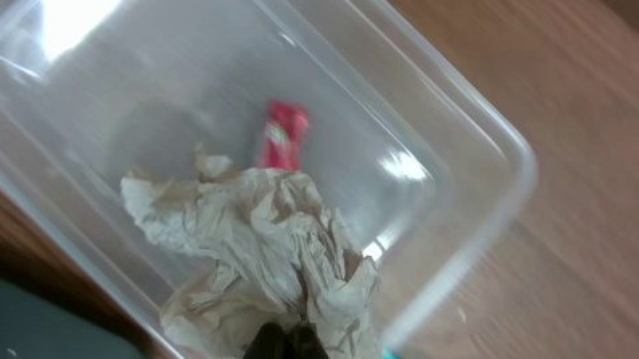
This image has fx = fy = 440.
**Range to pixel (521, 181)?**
~325 mm

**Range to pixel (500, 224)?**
~321 mm

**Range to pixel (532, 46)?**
~333 mm

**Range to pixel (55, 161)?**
~292 mm

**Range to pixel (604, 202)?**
~330 mm

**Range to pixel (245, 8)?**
~313 mm

